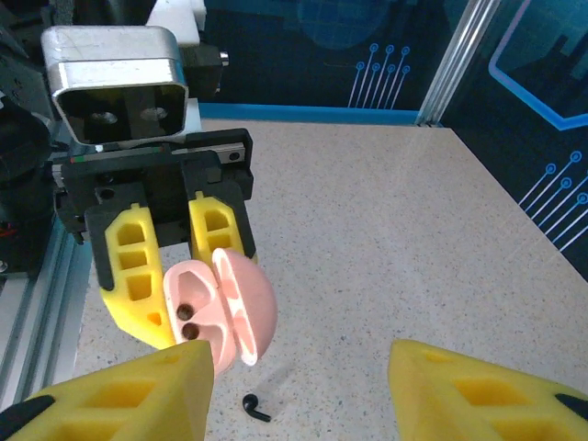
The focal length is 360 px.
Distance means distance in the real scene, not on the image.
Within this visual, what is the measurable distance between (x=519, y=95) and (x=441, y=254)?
1.203ft

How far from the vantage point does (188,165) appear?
0.17 meters

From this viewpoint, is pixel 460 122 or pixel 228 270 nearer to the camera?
pixel 228 270

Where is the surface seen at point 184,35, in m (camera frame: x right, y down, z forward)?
(-0.043, -0.072, 0.137)

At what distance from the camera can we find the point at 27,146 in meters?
0.37

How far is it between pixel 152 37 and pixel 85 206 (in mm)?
86

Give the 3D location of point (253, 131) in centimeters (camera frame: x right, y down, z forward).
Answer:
(-7.9, -17.4, 67.6)

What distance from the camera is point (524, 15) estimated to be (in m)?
0.65

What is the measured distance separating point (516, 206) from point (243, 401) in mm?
597

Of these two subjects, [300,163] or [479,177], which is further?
[479,177]

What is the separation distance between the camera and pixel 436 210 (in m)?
0.61

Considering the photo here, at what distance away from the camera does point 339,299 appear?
0.45 m

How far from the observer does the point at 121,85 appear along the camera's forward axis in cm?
11.5

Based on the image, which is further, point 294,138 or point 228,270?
point 294,138

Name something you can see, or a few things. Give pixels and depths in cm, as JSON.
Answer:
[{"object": "table", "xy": [386, 257], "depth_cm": 51.6}, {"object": "earbud", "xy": [251, 402], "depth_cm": 34.6}, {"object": "charging case", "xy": [197, 308], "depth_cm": 14.7}]

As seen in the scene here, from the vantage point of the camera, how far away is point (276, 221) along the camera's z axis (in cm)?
52.7

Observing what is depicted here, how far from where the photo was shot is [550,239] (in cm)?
61.1

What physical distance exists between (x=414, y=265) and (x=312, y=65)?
46.5 centimetres
